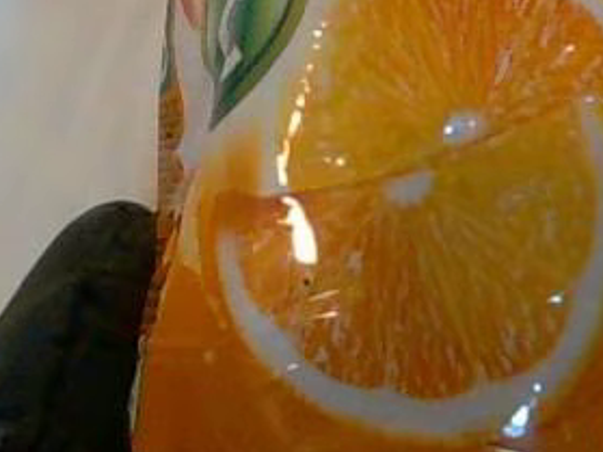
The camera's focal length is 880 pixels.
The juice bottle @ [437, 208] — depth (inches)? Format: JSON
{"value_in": 2.4}
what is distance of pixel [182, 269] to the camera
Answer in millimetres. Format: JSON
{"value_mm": 67}
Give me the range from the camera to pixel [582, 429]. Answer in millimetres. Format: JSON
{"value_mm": 60}
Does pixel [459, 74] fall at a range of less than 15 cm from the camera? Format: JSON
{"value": true}
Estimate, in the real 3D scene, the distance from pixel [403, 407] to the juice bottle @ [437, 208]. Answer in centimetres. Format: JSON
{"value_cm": 1.4}
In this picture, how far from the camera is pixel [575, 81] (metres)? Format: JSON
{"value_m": 0.063}
